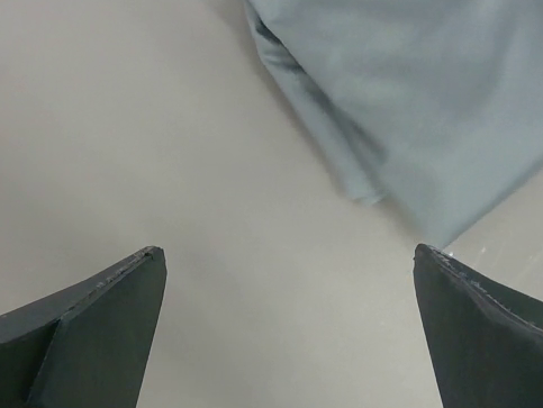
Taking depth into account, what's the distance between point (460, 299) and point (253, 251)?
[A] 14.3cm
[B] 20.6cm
B

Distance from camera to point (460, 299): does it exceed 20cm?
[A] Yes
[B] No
B

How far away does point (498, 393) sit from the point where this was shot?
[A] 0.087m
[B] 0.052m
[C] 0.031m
A

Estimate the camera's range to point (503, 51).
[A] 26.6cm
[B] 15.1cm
A

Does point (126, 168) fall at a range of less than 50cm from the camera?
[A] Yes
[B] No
A

